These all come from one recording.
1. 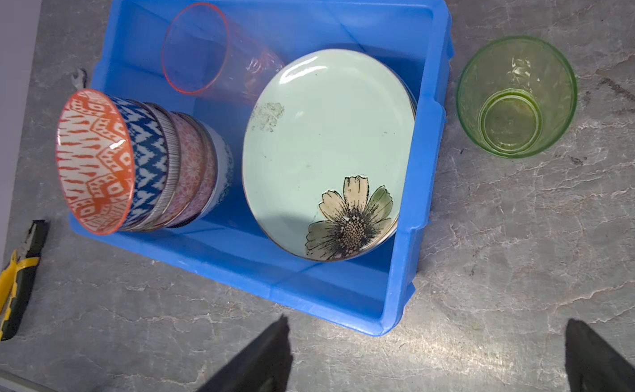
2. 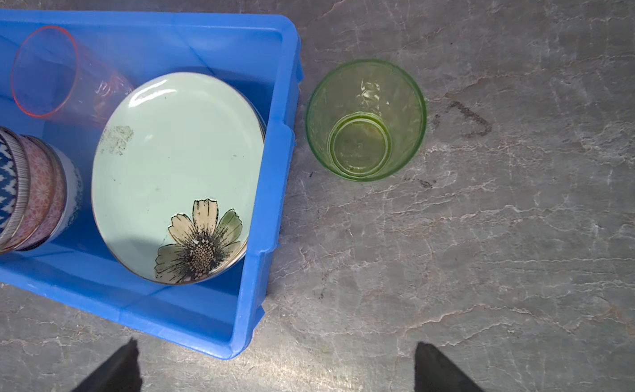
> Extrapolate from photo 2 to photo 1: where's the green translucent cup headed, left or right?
right
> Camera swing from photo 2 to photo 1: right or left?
left
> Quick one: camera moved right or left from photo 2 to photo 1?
left
